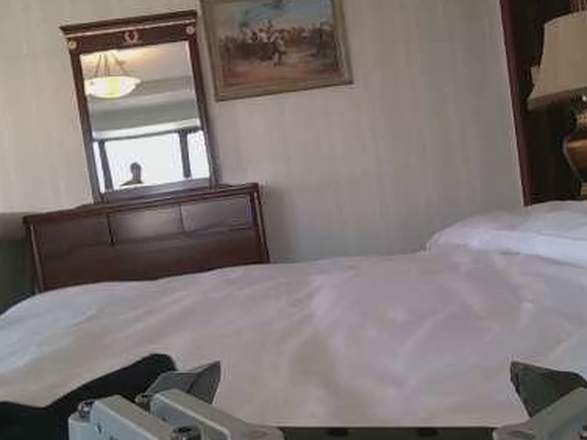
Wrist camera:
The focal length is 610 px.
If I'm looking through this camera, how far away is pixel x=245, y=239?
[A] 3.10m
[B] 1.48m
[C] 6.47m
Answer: A
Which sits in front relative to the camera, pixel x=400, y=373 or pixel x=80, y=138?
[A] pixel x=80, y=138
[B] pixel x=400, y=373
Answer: B
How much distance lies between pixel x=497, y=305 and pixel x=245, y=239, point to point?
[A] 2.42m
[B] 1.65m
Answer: A
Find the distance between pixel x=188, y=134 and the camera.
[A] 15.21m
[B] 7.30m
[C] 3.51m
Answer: C
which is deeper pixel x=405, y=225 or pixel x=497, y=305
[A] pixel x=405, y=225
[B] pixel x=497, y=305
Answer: A
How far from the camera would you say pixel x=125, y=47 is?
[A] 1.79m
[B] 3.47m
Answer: B
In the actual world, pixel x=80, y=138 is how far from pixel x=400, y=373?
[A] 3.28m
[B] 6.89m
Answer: A
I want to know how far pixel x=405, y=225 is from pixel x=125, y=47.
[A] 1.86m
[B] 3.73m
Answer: A
